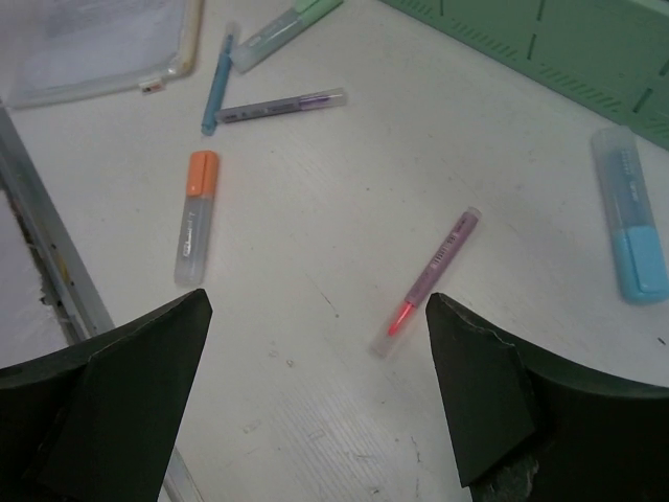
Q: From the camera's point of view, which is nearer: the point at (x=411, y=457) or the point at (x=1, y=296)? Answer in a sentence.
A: Of the point at (x=411, y=457) and the point at (x=1, y=296), nearest the camera position is the point at (x=411, y=457).
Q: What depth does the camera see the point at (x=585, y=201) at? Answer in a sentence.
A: In this image, the depth of the point at (x=585, y=201) is roughly 27.4 centimetres.
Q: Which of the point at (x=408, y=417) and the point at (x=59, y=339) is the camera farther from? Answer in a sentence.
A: Comparing how far the point at (x=408, y=417) and the point at (x=59, y=339) are from the camera, the farther is the point at (x=59, y=339).
